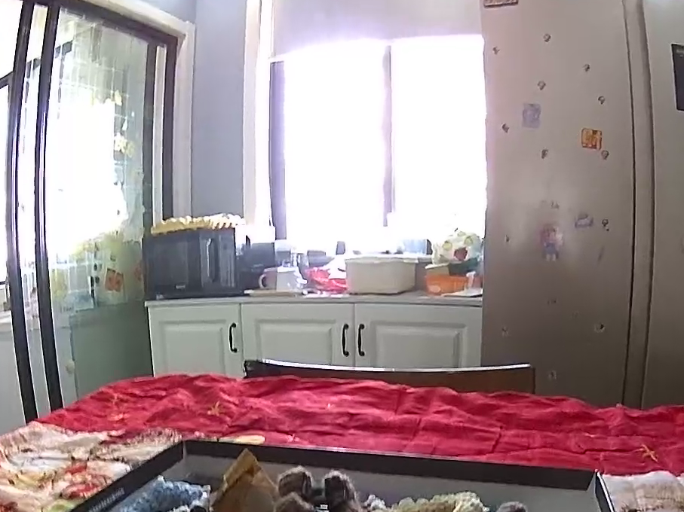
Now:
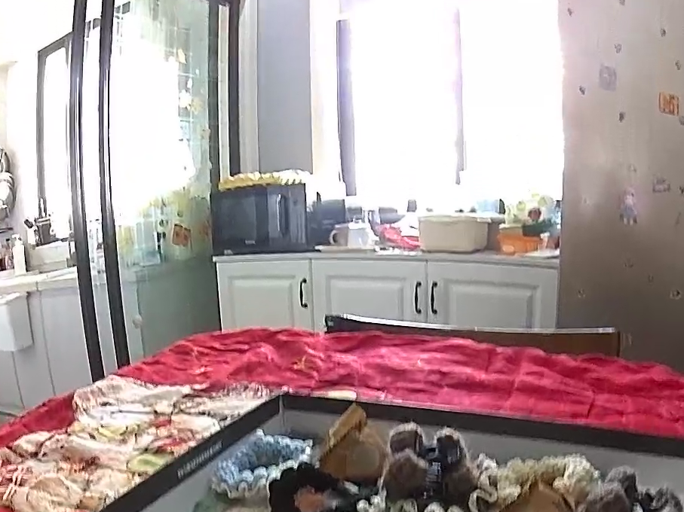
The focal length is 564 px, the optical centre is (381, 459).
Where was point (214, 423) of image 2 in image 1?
[126, 469]
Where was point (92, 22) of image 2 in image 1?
[32, 63]
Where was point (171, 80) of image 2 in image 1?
[107, 122]
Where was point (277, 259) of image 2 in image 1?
[207, 303]
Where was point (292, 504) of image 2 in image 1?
out of view
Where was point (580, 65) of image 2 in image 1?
[504, 103]
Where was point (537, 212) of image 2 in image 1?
[463, 251]
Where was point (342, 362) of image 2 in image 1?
[255, 407]
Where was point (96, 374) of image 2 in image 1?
[28, 419]
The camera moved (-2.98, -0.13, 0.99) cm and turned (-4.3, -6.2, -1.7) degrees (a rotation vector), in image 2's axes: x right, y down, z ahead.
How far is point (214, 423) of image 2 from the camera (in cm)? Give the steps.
Match in image 1: (126, 469)
Lens distortion: too large to triangulate
Depth ≈ 48.9 cm
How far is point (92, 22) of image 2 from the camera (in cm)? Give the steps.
Match in image 1: (32, 63)
Lens distortion: too large to triangulate
Depth ≈ 135.5 cm
